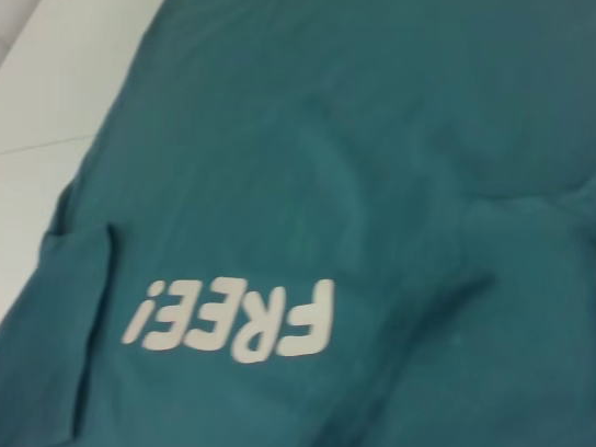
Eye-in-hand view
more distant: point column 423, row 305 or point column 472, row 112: Point column 472, row 112.
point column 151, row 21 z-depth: 0.754m.
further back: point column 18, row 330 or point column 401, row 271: Point column 18, row 330.
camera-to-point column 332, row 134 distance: 0.480m.
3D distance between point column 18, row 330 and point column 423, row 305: 0.371m.
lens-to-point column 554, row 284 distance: 0.323m.
